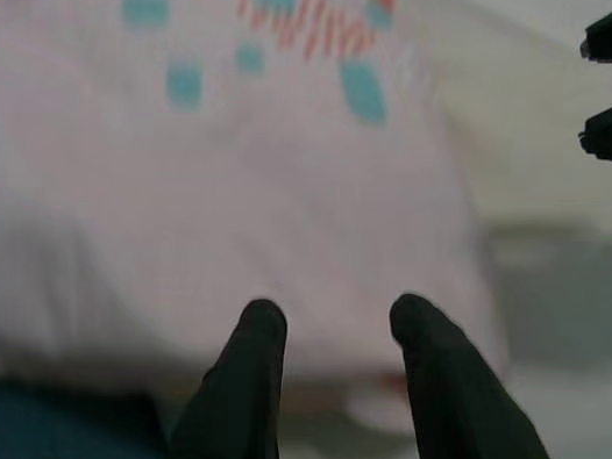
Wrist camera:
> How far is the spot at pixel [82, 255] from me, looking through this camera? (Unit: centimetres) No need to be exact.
about 18 cm
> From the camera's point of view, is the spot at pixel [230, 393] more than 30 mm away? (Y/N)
Y
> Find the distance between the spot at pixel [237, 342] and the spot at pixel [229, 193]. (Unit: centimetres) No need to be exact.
about 12 cm
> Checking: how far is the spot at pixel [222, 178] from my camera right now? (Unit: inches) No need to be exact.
about 8 in
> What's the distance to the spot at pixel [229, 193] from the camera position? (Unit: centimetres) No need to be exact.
about 20 cm
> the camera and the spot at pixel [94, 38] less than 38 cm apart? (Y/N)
Y
